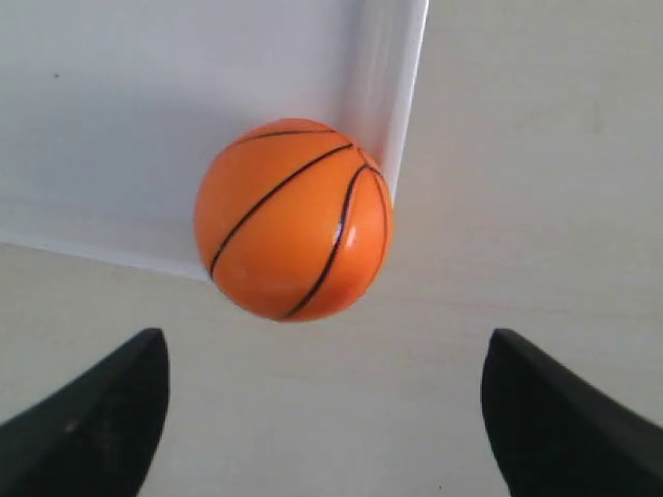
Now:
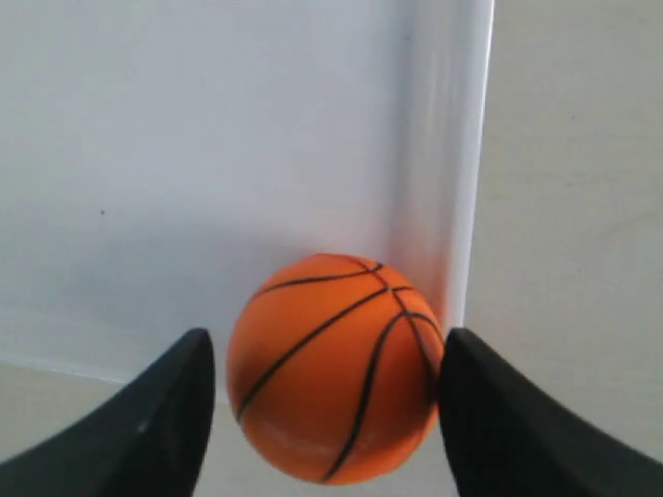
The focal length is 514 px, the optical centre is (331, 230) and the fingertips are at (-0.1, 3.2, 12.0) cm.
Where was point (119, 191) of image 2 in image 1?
[74, 57]
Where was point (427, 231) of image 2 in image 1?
[372, 107]
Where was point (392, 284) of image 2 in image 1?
[353, 143]
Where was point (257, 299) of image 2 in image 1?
[228, 153]
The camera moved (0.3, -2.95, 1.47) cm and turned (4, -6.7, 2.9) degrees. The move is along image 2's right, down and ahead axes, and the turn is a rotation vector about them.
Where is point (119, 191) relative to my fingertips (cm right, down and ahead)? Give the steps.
Match in image 1: (74, 57)
Lens distortion: small
Corrected for the turn = (74, 57) rotated by (-4, 6.7, -2.9) degrees = (143, 114)
Parallax in y = 114 - 191 = -77 px
Pixels from centre = 114 - 230 = -116 px
Depth = (focal length · move down - pixels from centre · move ahead) / parallax = (514 · (-2.95) - (-116) · 1.47) / (-77) = (-1516.3 - (-170.52)) / (-77) = -1345.78 / (-77) = 17.5 cm
Right of the camera = (x - centre x) · depth / focal length = (119 - 331) · 17.5 / 514 = -7.2 cm
Down from the camera = (y - centre y) · depth / focal length = (191 - 230) · 17.5 / 514 = -1.3 cm
From the fingertips = (right, down, depth) - fingertips = (-7.2, -1.3, 17.5) - (-0.1, 3.2, 12.0) = (-7.1, -4.5, 5.5) cm
Is that point where the fingertips would close? no
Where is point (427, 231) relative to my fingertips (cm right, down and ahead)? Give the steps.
Match in image 1: (372, 107)
Lens distortion: small
Corrected for the turn = (372, 107) rotated by (-4, 6.7, -2.9) degrees = (427, 139)
Parallax in y = 139 - 231 = -92 px
Pixels from centre = 139 - 230 = -91 px
Depth = (focal length · move down - pixels from centre · move ahead) / parallax = (514 · (-2.95) - (-91) · 1.47) / (-92) = (-1516.3 - (-133.77)) / (-92) = -1382.53 / (-92) = 15.0 cm
Right of the camera = (x - centre x) · depth / focal length = (427 - 331) · 15.0 / 514 = 2.8 cm
Down from the camera = (y - centre y) · depth / focal length = (231 - 230) · 15.0 / 514 = 0.0 cm
From the fingertips = (right, down, depth) - fingertips = (2.8, 0.0, 15.0) - (-0.1, 3.2, 12.0) = (2.9, -3.2, 3.0) cm
Is that point where the fingertips would close? no
